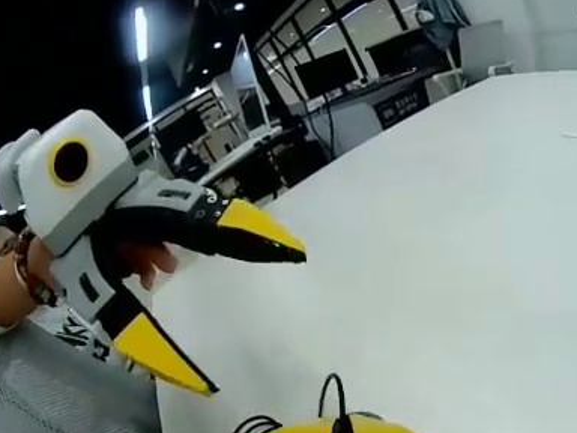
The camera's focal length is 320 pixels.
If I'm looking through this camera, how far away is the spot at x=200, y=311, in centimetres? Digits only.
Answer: 38.2
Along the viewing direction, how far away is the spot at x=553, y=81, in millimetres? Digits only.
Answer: 549
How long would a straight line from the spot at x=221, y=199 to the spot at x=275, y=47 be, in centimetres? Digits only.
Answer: 501.3
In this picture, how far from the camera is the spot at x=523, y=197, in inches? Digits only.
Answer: 9.6
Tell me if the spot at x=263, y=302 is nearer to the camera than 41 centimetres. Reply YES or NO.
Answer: YES
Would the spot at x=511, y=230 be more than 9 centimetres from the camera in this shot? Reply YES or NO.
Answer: YES
